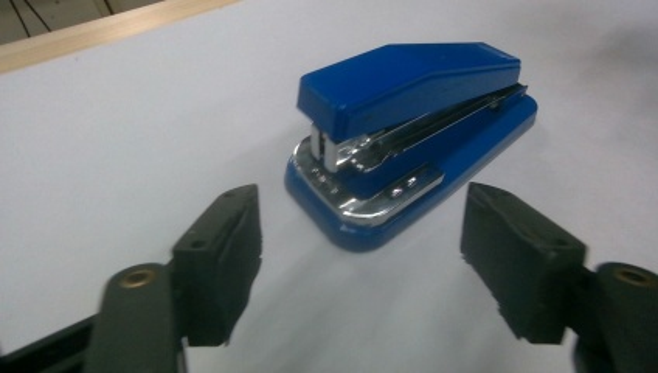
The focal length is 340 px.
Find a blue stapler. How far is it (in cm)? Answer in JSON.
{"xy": [416, 108], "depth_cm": 11.9}
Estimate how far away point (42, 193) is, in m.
0.150
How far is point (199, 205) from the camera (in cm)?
14.6
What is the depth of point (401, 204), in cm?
12.8
